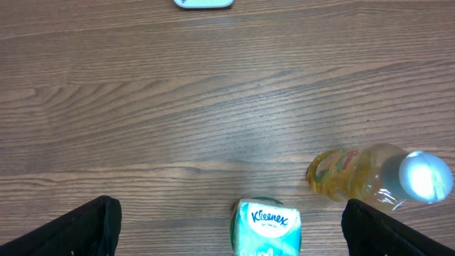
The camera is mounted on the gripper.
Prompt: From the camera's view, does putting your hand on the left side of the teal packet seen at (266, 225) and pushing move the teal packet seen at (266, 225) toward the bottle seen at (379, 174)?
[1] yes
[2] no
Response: [1] yes

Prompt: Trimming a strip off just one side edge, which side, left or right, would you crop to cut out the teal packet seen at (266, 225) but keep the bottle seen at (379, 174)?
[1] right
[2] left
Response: [2] left

